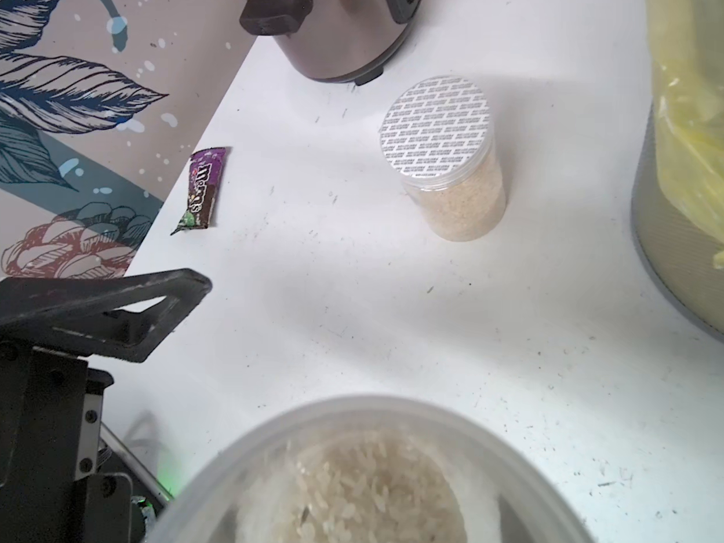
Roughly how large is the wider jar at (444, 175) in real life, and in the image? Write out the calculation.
Physical span: about 13.7 cm
Edges: (427, 79), (456, 241)
Apparent span = sqrt((456 - 427)^2 + (241 - 79)^2) = 165 px
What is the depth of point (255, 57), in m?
0.621
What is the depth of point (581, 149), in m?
0.366
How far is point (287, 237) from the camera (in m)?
0.466
